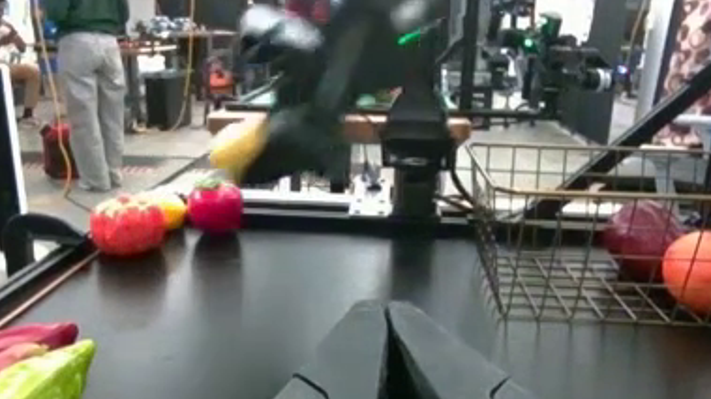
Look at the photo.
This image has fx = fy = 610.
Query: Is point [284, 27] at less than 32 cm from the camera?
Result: No
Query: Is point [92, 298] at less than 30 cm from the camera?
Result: No
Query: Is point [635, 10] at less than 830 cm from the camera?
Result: Yes
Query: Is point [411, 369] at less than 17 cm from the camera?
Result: Yes
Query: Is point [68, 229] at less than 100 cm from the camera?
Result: Yes
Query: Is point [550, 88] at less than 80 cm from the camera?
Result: No
